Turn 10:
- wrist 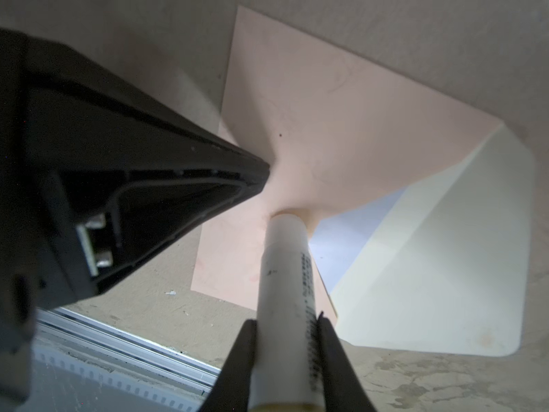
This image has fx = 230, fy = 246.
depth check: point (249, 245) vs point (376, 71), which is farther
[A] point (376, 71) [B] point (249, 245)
[B]
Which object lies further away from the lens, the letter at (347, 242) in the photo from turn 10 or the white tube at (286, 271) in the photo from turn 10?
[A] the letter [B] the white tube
[A]
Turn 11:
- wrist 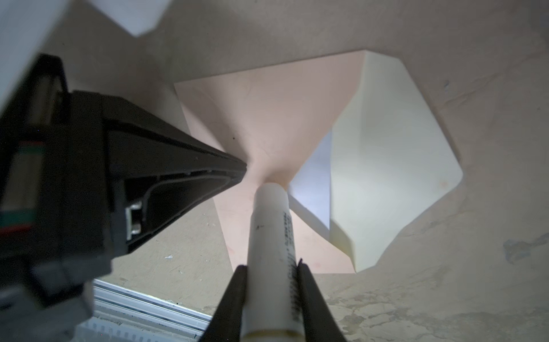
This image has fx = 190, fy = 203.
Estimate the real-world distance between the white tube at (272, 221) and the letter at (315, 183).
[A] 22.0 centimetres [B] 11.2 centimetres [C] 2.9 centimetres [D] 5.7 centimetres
[D]
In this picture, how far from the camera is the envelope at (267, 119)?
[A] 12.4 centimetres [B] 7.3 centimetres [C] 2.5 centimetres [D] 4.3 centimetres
[A]
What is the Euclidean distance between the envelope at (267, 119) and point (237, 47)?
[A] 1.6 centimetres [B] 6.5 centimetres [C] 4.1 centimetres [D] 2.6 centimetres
[C]
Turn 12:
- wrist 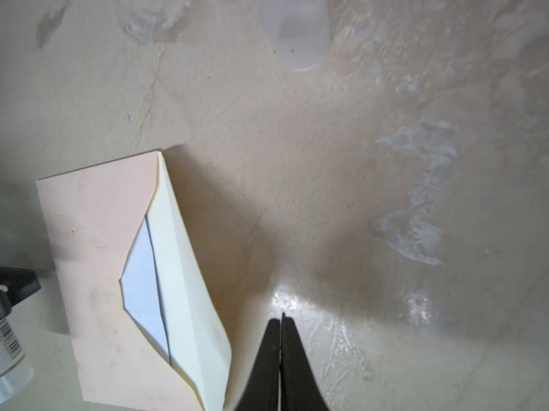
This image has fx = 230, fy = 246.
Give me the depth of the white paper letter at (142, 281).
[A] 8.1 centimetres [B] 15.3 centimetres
[B]
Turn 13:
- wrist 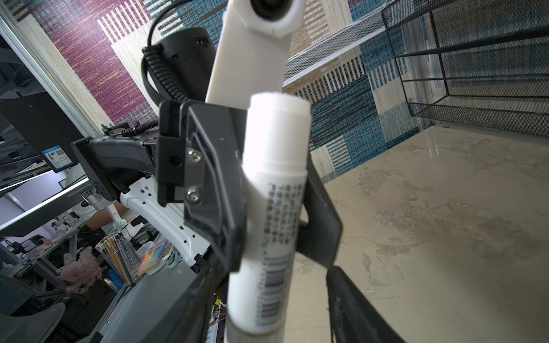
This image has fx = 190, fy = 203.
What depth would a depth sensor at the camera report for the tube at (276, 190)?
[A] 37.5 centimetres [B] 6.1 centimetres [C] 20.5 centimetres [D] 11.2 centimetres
[B]
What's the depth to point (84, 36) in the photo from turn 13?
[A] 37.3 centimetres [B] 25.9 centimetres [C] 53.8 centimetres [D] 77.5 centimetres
[C]
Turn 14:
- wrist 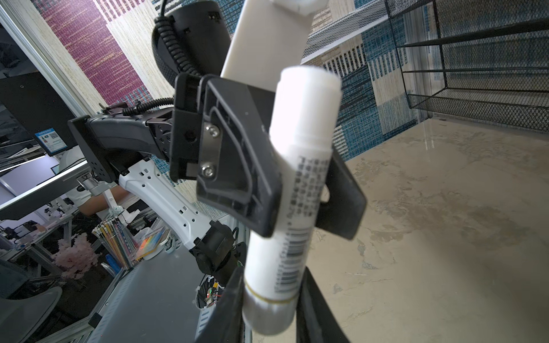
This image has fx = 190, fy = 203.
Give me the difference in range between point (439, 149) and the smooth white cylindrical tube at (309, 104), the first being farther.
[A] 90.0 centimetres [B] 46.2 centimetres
[B]
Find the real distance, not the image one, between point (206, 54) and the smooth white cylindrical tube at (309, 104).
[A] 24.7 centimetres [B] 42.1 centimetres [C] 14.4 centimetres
[C]
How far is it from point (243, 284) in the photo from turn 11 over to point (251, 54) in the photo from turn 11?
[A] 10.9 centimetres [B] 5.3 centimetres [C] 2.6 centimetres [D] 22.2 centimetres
[A]
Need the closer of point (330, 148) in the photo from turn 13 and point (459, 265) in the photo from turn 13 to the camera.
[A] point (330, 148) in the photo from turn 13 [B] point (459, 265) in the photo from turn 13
[B]
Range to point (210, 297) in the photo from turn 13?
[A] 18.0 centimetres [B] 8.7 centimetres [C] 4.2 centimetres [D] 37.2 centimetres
[B]
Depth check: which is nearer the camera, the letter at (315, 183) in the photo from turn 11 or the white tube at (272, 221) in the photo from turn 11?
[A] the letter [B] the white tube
[B]
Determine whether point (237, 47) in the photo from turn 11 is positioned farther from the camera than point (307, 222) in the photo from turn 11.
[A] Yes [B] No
[B]
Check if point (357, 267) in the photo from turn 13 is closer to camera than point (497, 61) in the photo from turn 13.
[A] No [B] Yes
[B]
